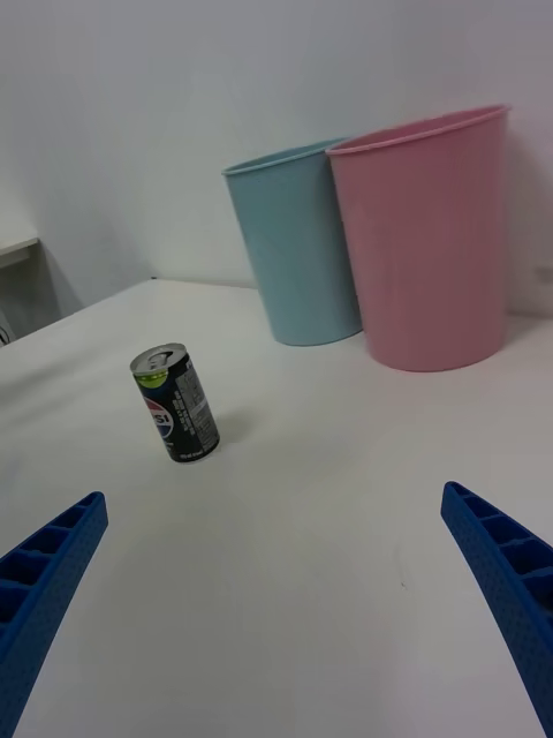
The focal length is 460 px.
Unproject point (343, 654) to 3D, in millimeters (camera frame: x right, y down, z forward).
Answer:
(39, 154, 244)

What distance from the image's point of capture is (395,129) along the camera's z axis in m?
0.484

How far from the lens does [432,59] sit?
454 mm

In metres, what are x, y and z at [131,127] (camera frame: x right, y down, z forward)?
(-0.274, -0.480, 0.880)

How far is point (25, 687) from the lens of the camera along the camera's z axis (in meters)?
0.090

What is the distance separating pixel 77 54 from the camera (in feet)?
2.922

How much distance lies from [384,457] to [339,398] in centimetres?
10.3

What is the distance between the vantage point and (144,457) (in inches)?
17.93

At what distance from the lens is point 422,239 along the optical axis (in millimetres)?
396

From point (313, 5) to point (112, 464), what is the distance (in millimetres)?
560

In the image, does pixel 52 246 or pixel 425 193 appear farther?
pixel 52 246

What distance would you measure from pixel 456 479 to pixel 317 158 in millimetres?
344

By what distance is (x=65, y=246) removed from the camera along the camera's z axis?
1.446m

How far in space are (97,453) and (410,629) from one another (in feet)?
1.175

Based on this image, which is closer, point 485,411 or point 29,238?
point 485,411

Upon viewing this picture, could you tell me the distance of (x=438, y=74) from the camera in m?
0.457

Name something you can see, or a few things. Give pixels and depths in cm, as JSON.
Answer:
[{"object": "can", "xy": [175, 404], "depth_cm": 39.6}, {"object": "light blue bin", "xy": [297, 242], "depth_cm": 51.2}]

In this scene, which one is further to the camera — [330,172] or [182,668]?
[330,172]
